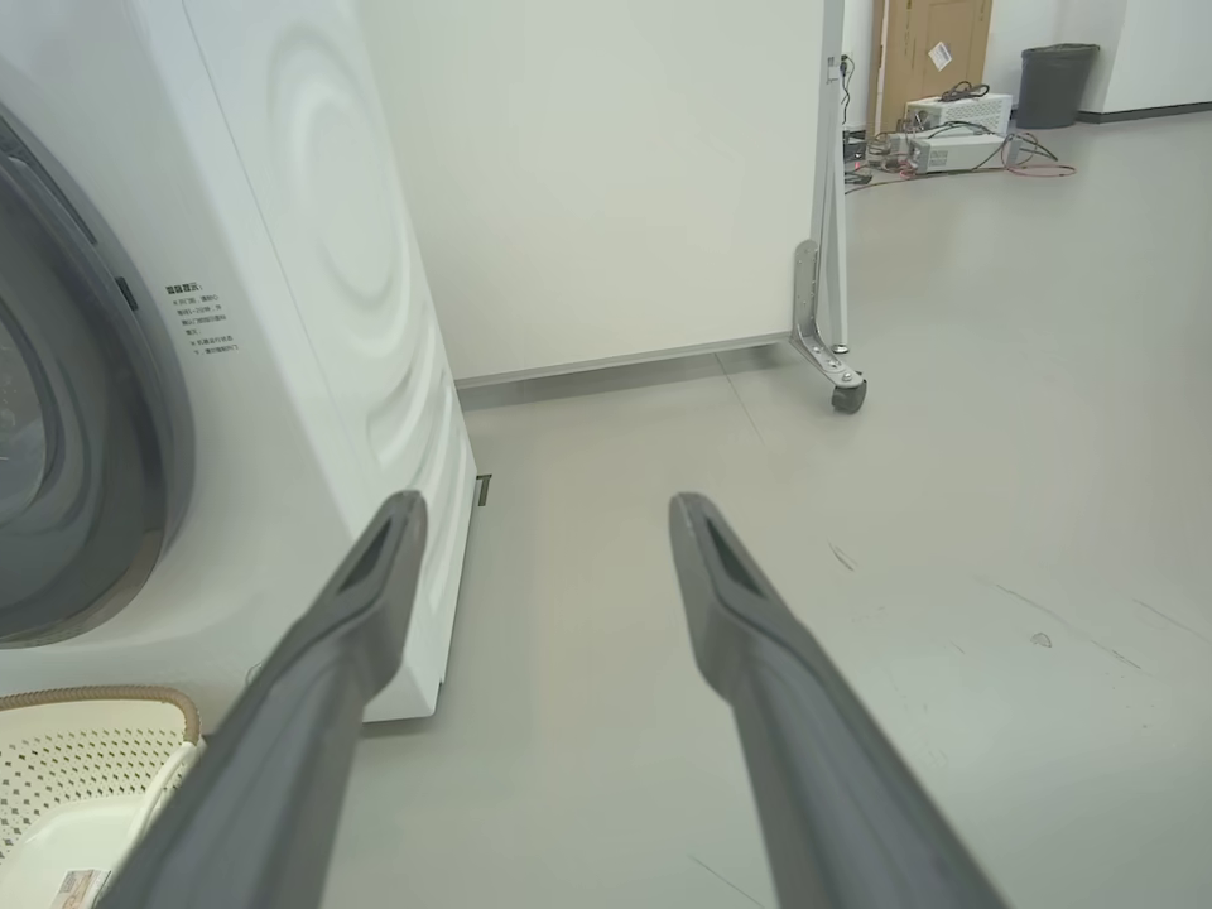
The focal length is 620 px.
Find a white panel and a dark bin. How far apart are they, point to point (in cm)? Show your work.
White panel: pixel (600, 190), depth ≈ 97.0 cm
Dark bin: pixel (1048, 78), depth ≈ 244.5 cm
Offset in the image plane ≈ 244.0 cm
Depth offset = 244.5 - 97.0 = 147.5 cm
Distance = √(offset in the image plane² + depth offset²) = √(244.0² + 147.5²) = 285.1 cm
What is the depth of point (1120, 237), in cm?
142.1
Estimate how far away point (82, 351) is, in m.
0.36
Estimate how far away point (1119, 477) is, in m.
0.77
